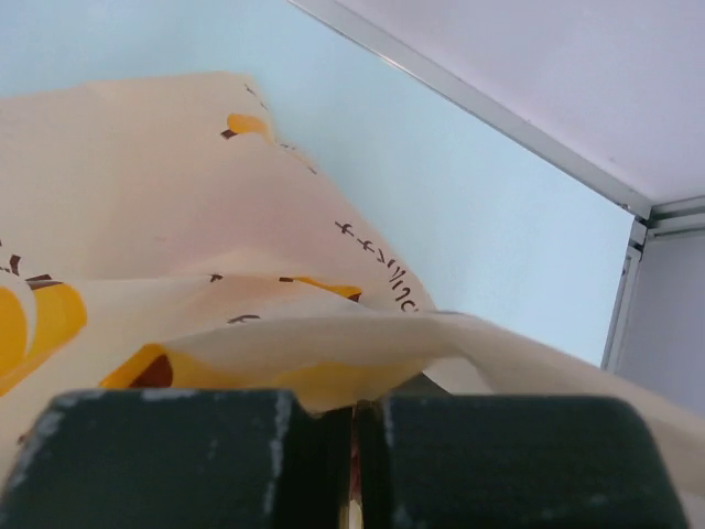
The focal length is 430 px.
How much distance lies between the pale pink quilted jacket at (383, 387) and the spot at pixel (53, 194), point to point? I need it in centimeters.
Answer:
No pale pink quilted jacket in this image
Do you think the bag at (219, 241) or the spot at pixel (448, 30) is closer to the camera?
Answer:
The bag at (219, 241)
